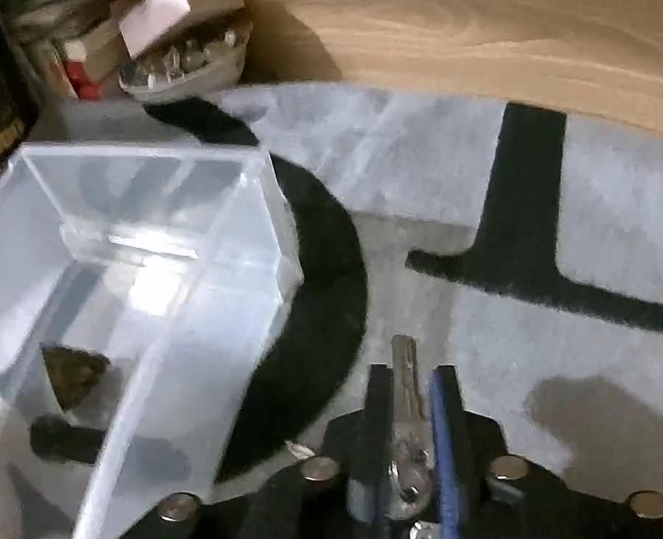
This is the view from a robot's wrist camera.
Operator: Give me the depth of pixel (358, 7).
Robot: 11.6 inches.
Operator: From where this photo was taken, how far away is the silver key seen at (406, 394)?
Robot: 4.3 inches.
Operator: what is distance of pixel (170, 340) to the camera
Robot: 5.0 inches.
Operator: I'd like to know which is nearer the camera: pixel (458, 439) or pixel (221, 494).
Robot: Pixel (458, 439).
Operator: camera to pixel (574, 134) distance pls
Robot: 9.5 inches.
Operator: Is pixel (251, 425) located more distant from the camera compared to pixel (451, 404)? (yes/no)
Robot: Yes.
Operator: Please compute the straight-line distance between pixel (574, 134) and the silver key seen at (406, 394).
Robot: 8.6 inches.
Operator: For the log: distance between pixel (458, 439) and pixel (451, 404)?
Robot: 0.5 inches.
